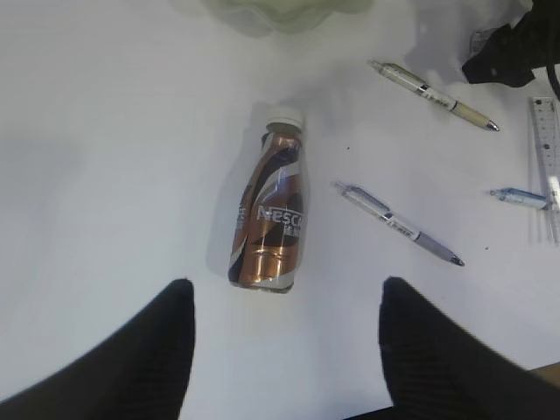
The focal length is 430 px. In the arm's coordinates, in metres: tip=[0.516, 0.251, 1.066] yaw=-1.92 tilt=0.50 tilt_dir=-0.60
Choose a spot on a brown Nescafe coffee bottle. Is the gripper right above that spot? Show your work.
Brown Nescafe coffee bottle: pixel (265, 251)
Going straight down, the gripper lands at: (246, 266)
Offset right in the picture ≈ 0.016 m
Offset up in the picture ≈ 0.012 m
Picture right, in the arm's axes = (cos(yaw), sin(yaw)) = (cos(-1.92), sin(-1.92)) = (-0.342, -0.940)
Picture up, in the arm's axes = (-sin(yaw), cos(yaw)) = (0.940, -0.342)
Move = offset right × picture right + offset up × picture up = 0.016 × (-0.342, -0.940) + 0.012 × (0.940, -0.342) = (0.006, -0.019) m
Target = tip + move = (0.516, 0.251) + (0.006, -0.019) = (0.522, 0.232) m
Length of the move = √(0.006² + (-0.019)²) = 0.01992 m
Lined up (within 0.02 m)? 0.01992 < 0.02, so yes
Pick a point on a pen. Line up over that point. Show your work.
Pen: pixel (394, 72)
Going straight down, the gripper lands at: (246, 266)
Offset right in the picture ≈ 0.148 m
Offset up in the picture ≈ 0.191 m
Picture right, in the arm's axes = (cos(yaw), sin(yaw)) = (cos(-1.92), sin(-1.92)) = (-0.342, -0.940)
Picture up, in the arm's axes = (-sin(yaw), cos(yaw)) = (0.940, -0.342)
Move = offset right × picture right + offset up × picture up = 0.148 × (-0.342, -0.940) + 0.191 × (0.940, -0.342) = (0.129, -0.204) m
Target = tip + move = (0.516, 0.251) + (0.129, -0.204) = (0.645, 0.047) m
Length of the move = √(0.129² + (-0.204)²) = 0.241 m
Already lined up (within 0.02 m)? 0.241 ≥ 0.02, so no
